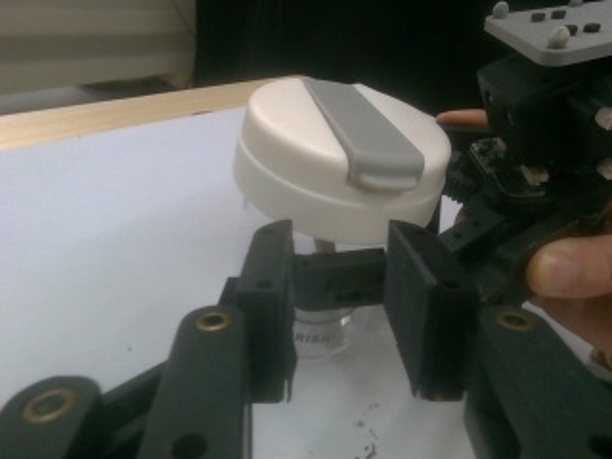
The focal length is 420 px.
farther item, the cream lid @ (339, 163) vs the point at (226, 178): point at (226, 178)
sensor-to-point at (337, 362) distance (mm): 209
range to the point at (253, 327) (mm): 75
the point at (337, 176) vs the point at (88, 327) nearer: point at (337, 176)
